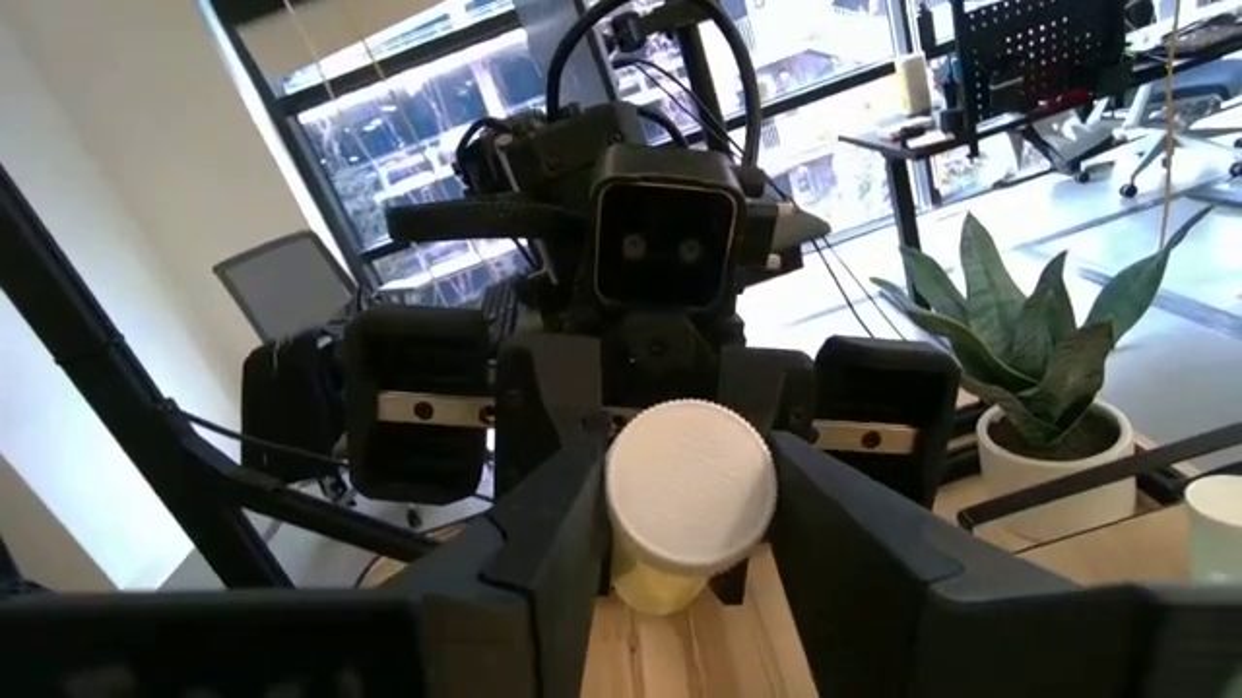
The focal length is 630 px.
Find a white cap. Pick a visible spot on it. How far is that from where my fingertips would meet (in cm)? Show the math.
Where the fingertips would meet: at (694, 456), depth ≈ 10.9 cm
White cap: at (687, 474), depth ≈ 9.7 cm
Ahead = object depth - fingertip depth = 9.7 - 10.9 = -1.2 cm
Right of the fingertips ≈ -0.2 cm
Down from the fingertips ≈ 0.1 cm
Distance = sqrt(ahead^2 + right^2 + down^2) = sqrt((-1.2)^2 + (-0.2)^2 + 0.1^2) = 1.2 cm
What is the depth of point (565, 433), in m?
0.180
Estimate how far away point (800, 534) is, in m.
0.091
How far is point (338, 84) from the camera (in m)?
3.182
